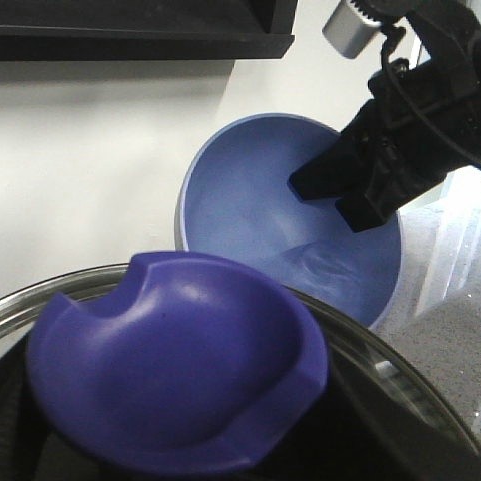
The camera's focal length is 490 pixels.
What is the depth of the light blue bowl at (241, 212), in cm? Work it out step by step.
Real size: about 15.2 cm
Edges: (194, 162), (401, 249)
Size in the image = sqrt((401 - 194)^2 + (249 - 162)^2) = 225 px
Depth = focal length * real size / size in the image = 490 * 15.2 / 225 = 33.1 cm
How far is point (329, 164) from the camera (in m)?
0.336
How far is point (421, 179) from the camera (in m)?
0.274
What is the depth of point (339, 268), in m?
0.354
